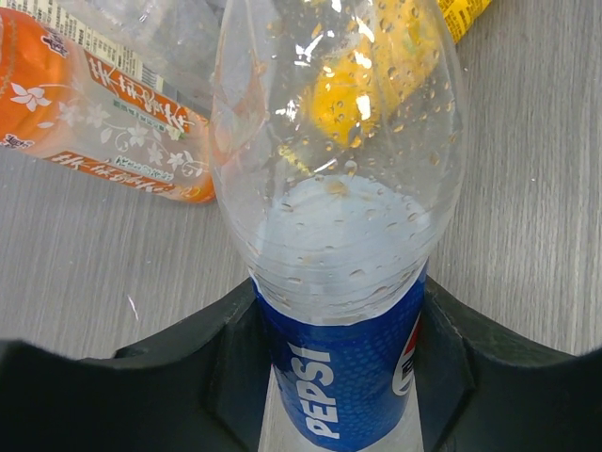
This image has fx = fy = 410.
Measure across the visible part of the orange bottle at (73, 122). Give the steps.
Physical size: about 6.3 cm
Edge pixels: (60, 163), (96, 58)
Apparent size = sqrt((96 - 60)^2 + (163 - 58)^2) = 111 px
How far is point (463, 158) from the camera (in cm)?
27.3
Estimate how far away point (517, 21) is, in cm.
28.0
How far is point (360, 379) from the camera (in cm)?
11.1
